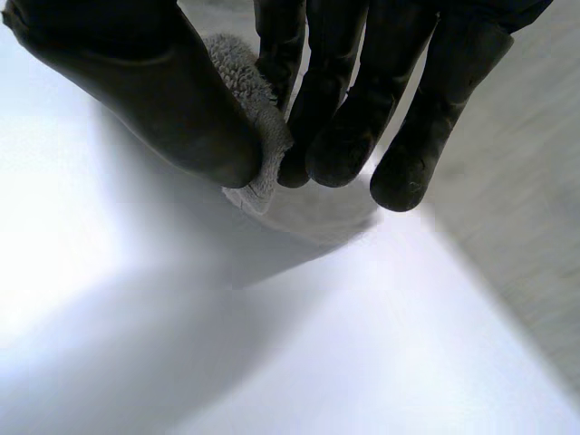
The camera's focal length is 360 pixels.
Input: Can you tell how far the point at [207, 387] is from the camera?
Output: Approx. 20.7 cm.
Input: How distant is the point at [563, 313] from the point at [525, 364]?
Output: Approx. 9.6 cm.
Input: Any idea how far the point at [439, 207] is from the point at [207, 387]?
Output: Approx. 47.0 cm.
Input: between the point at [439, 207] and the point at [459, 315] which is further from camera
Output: The point at [439, 207].
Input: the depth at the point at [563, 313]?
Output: Approx. 48.0 cm.
